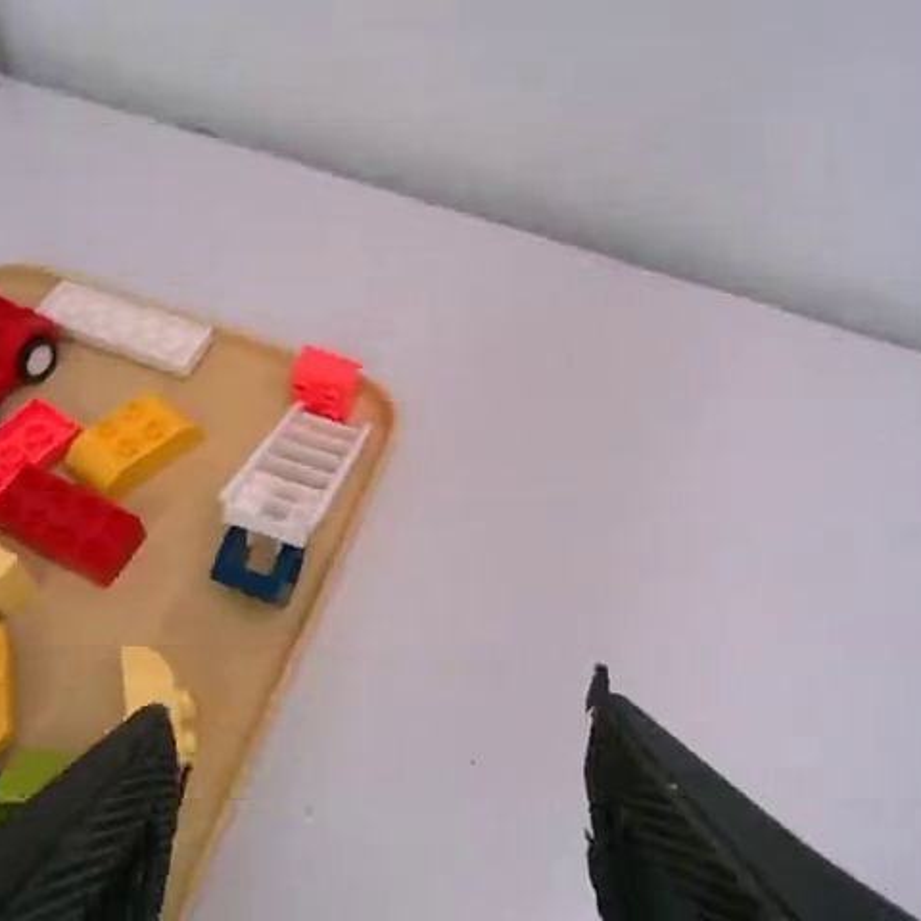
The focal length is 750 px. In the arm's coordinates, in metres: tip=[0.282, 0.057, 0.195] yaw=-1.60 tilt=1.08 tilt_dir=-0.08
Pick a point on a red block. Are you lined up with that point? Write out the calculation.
Red block: at (58, 517)
Spot straight below the gripper: (332, 916)
Error right in the picture ≈ -0.131 m
Error up in the picture ≈ 0.155 m
Picture right, in the arm's axes = (cos(yaw), sin(yaw)) = (cos(-1.60), sin(-1.60)) = (-0.029, -1.000)
Picture up, in the arm's axes = (-sin(yaw), cos(yaw)) = (1.000, -0.029)
Move = error right × picture right + error up × picture up = -0.131 × (-0.029, -1.000) + 0.155 × (1.000, -0.029) = (0.159, 0.127) m
New position = tip + move = (0.282, 0.057) + (0.159, 0.127) = (0.441, 0.184) m
Distance to move = √(0.159² + 0.127²) = 0.203 m
Lined up (within 0.02 m)? 0.203 ≥ 0.02, so no
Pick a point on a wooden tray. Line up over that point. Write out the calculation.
Wooden tray: at (229, 643)
Spot straight below the gripper: (332, 916)
Error right in the picture ≈ -0.050 m
Error up in the picture ≈ 0.107 m
Picture right, in the arm's axes = (cos(yaw), sin(yaw)) = (cos(-1.60), sin(-1.60)) = (-0.029, -1.000)
Picture up, in the arm's axes = (-sin(yaw), cos(yaw)) = (1.000, -0.029)
Move = error right × picture right + error up × picture up = -0.050 × (-0.029, -1.000) + 0.107 × (1.000, -0.029) = (0.108, 0.047) m
New position = tip + move = (0.282, 0.057) + (0.108, 0.047) = (0.390, 0.104) m
Distance to move = √(0.108² + 0.047²) = 0.118 m
Lined up to begin with (within 0.02 m)? 0.118 ≥ 0.02, so no
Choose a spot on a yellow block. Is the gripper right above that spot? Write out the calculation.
Yellow block: at (142, 436)
Spot straight below the gripper: (332, 916)
Error right in the picture ≈ -0.101 m
Error up in the picture ≈ 0.202 m
Picture right, in the arm's axes = (cos(yaw), sin(yaw)) = (cos(-1.60), sin(-1.60)) = (-0.029, -1.000)
Picture up, in the arm's axes = (-sin(yaw), cos(yaw)) = (1.000, -0.029)
Move = error right × picture right + error up × picture up = -0.101 × (-0.029, -1.000) + 0.202 × (1.000, -0.029) = (0.205, 0.095) m
New position = tip + move = (0.282, 0.057) + (0.205, 0.095) = (0.487, 0.152) m
Distance to move = √(0.205² + 0.095²) = 0.226 m
Lined up (within 0.02 m)? 0.226 ≥ 0.02, so no
